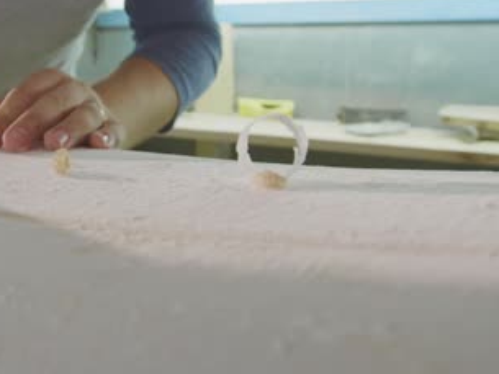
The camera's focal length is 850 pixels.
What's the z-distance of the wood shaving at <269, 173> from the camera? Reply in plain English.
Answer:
51.7 centimetres or so.
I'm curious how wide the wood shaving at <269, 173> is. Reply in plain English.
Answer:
Maybe 4.3 centimetres.
